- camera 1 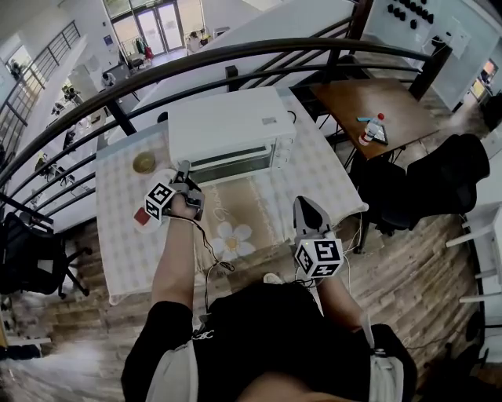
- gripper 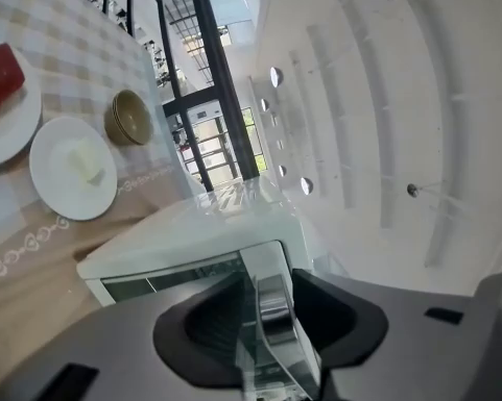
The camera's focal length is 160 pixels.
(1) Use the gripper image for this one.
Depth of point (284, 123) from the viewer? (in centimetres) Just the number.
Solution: 581
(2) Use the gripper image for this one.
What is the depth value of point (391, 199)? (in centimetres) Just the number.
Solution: 266
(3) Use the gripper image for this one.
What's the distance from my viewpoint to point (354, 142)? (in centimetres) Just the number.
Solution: 327
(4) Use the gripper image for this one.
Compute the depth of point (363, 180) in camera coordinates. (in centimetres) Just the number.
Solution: 338
